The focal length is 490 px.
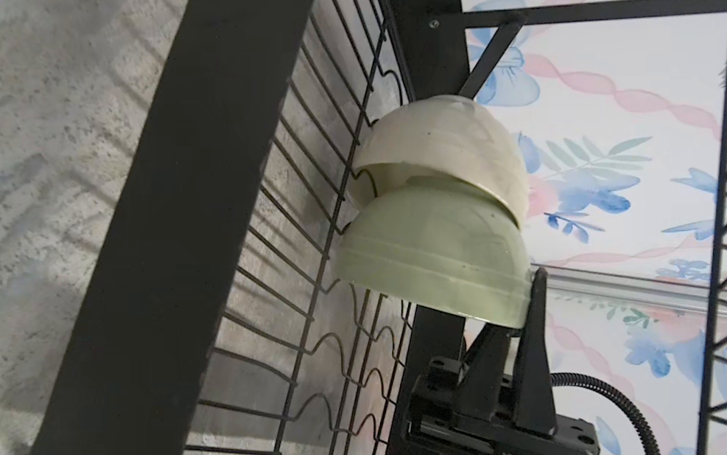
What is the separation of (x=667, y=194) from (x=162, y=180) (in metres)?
0.679

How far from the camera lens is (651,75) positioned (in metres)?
0.509

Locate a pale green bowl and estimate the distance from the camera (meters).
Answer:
[429,254], 0.260 meters

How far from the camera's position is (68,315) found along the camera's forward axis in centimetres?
14.9

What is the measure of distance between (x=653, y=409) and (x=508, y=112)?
21.35 inches

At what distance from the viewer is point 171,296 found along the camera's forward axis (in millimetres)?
120

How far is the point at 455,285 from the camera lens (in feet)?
0.837

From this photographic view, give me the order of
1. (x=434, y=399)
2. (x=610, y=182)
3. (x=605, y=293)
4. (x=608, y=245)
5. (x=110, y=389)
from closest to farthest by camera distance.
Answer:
(x=110, y=389) < (x=434, y=399) < (x=610, y=182) < (x=608, y=245) < (x=605, y=293)

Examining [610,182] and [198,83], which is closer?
[198,83]

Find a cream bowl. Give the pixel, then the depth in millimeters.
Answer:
(437,147), 283 millimeters

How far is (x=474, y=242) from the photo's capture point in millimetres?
267

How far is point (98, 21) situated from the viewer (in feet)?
0.497

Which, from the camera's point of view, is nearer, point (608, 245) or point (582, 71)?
point (582, 71)

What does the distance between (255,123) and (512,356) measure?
0.219m

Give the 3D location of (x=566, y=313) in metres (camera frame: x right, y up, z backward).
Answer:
(0.345, -0.146, -0.926)

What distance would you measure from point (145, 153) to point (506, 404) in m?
0.232

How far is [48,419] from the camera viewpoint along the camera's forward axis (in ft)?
0.392

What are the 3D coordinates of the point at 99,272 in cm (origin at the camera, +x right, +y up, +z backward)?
(-7.6, -1.2, -13.1)

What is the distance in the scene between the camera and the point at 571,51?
19.74 inches
